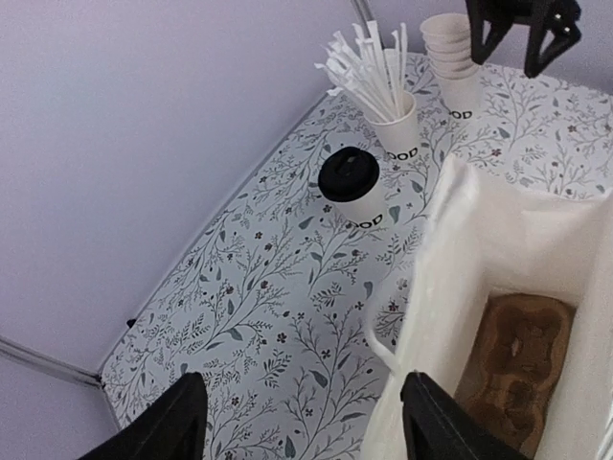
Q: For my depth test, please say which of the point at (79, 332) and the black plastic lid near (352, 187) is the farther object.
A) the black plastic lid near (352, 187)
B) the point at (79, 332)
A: B)
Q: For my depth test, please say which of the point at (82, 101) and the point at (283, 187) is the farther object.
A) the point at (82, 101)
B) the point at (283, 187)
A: B)
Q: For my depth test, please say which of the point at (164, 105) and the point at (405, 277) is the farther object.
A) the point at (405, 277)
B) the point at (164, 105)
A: B)
